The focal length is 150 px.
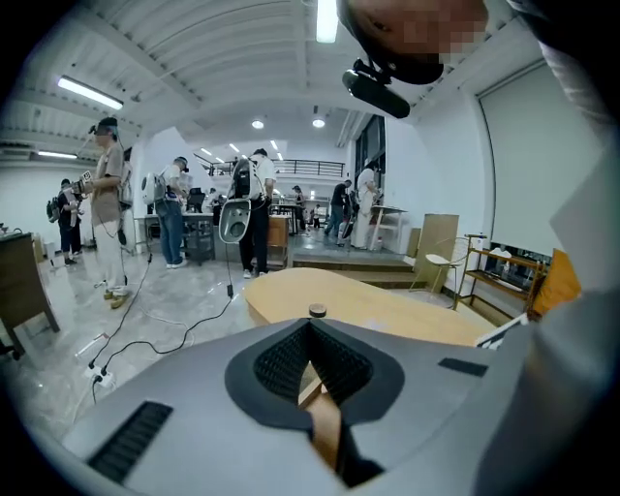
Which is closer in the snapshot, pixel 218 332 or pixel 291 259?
pixel 218 332

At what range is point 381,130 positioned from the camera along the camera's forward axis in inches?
142.04

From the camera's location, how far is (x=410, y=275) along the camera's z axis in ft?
5.884

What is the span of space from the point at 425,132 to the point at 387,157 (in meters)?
1.321

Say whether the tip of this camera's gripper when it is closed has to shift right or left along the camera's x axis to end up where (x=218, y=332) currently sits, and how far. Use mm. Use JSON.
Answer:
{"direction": "left", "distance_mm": 612}

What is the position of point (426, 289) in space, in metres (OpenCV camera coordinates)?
(1.540, 0.544, 1.575)

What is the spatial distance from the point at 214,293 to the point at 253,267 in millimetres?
610

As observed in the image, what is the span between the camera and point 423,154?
69.00 inches

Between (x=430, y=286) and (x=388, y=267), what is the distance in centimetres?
61.4

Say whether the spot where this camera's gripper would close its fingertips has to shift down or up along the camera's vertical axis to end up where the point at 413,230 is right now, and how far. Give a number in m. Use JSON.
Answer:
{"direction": "up", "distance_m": 0.342}

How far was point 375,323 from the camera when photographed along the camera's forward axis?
40.3cm

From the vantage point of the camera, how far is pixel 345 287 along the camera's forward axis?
64.4 centimetres

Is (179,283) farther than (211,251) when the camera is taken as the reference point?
No

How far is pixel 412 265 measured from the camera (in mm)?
1966

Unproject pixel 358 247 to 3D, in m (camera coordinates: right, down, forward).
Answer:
(0.871, -0.002, 2.468)

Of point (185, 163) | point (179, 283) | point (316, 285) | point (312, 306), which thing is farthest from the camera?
point (185, 163)

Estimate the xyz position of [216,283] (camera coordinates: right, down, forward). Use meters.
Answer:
(-1.048, 0.407, 1.482)

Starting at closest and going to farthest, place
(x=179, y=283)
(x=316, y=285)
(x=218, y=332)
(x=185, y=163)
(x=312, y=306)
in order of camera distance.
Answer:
(x=312, y=306)
(x=316, y=285)
(x=218, y=332)
(x=179, y=283)
(x=185, y=163)

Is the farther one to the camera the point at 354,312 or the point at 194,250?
the point at 194,250

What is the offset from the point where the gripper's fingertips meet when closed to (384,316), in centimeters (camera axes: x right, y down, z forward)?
(24.5, 17.8, 32.4)

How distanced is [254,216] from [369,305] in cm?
144.0

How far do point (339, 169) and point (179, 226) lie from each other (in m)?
5.847

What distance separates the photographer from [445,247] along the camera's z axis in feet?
4.783

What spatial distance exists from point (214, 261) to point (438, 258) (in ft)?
10.245

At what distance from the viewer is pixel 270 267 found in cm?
186.7

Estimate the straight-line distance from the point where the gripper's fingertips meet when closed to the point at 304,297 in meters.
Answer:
0.457

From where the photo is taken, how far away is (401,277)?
1.732 metres
